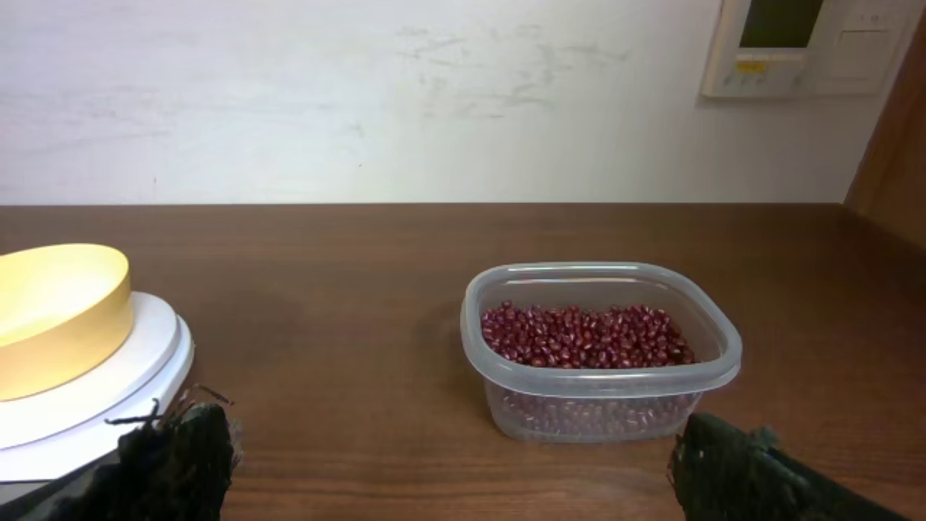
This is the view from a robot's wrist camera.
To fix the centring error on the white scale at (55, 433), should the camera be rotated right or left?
Left
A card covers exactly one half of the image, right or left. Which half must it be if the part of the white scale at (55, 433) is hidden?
Left
